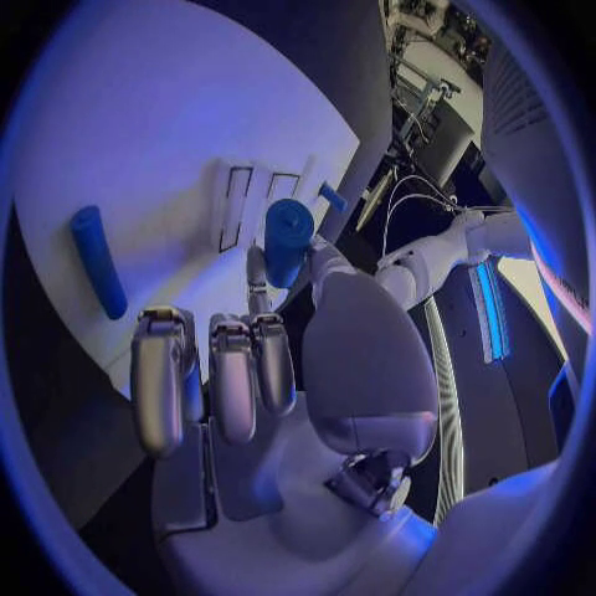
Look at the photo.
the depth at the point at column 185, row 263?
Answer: 111 mm
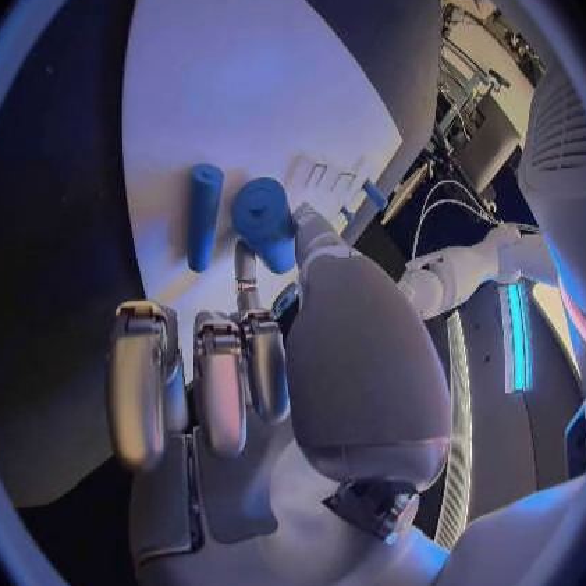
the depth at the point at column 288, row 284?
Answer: 363 mm
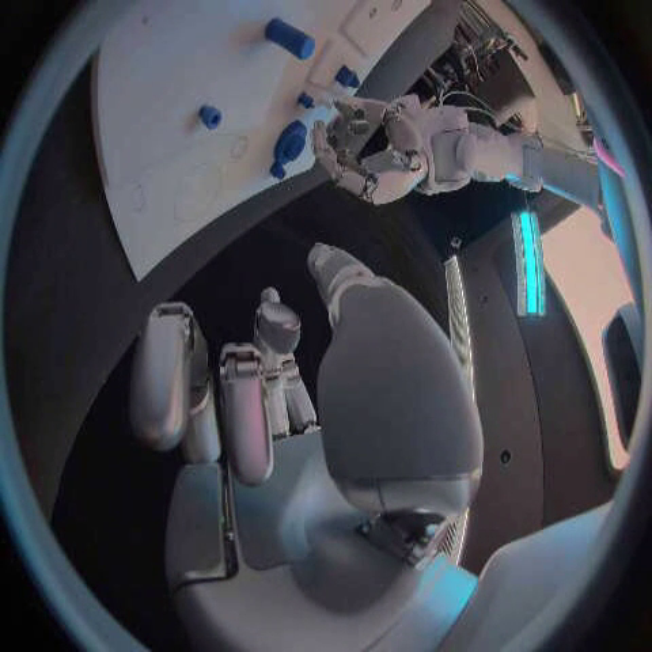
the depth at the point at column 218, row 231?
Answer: 278 mm
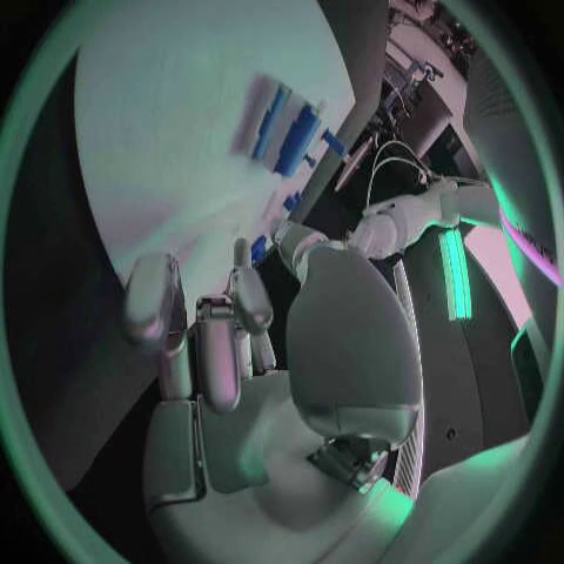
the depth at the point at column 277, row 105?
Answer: 86 mm
